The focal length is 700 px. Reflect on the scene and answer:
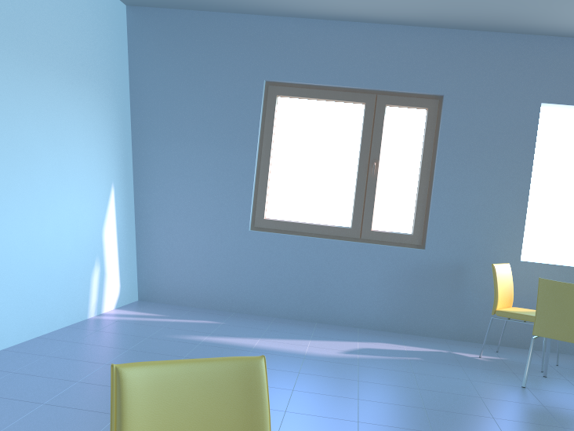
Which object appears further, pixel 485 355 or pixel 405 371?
pixel 485 355

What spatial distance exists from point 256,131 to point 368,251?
1.37 meters

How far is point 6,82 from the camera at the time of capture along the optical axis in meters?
3.86

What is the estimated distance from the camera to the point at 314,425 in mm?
3179

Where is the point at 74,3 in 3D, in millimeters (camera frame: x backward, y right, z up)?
(-4866, -1475, 1470)

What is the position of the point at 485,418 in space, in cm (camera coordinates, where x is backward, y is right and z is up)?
(-360, 103, -105)

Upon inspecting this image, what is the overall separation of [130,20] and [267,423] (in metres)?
5.16

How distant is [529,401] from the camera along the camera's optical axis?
4040mm

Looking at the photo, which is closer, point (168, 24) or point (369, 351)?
point (369, 351)

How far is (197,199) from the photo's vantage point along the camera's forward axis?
5930 millimetres

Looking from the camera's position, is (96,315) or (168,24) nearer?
(96,315)

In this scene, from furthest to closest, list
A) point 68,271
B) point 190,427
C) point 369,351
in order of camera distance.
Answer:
point 369,351 → point 68,271 → point 190,427

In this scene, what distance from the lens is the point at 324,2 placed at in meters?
5.30

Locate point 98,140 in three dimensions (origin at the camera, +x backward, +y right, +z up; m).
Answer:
(-5.21, -1.41, 0.56)

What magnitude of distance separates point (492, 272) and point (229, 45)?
286 centimetres

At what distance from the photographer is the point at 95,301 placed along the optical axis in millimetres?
5107

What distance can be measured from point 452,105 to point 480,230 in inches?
40.7

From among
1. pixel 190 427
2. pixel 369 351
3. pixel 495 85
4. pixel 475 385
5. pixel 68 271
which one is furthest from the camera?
pixel 495 85

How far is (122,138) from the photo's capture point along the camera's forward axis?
18.9 feet

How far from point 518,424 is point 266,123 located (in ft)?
10.8

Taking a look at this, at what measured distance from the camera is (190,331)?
4.94 meters

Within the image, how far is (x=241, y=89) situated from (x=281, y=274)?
1590 millimetres

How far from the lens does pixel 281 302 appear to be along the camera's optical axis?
588cm
